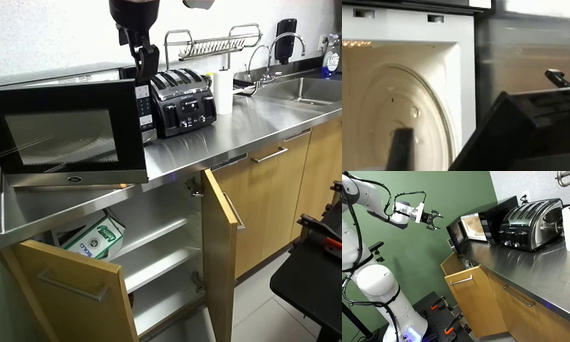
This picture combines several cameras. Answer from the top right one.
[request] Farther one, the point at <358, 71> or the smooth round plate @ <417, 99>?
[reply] The point at <358, 71> is further.
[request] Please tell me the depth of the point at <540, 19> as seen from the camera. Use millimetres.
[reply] It's 518 mm away.
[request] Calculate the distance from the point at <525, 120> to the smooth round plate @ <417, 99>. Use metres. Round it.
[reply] Roughly 0.40 m in a straight line.
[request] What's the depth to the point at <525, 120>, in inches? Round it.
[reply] I'd estimate 8 in.
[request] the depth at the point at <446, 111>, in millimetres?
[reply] Depth: 564 mm.
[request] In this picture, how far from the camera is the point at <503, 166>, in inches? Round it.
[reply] Depth: 9 in.
